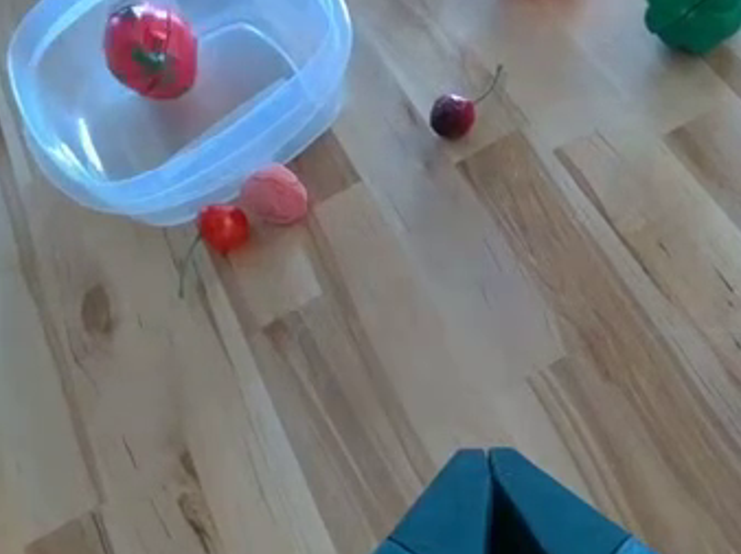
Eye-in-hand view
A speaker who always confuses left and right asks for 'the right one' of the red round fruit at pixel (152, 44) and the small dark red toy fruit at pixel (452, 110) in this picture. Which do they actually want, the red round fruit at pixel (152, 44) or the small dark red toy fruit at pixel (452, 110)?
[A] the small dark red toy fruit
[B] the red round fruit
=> [B] the red round fruit
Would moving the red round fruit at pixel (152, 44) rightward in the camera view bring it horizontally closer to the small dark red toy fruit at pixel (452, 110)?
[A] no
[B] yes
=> [B] yes
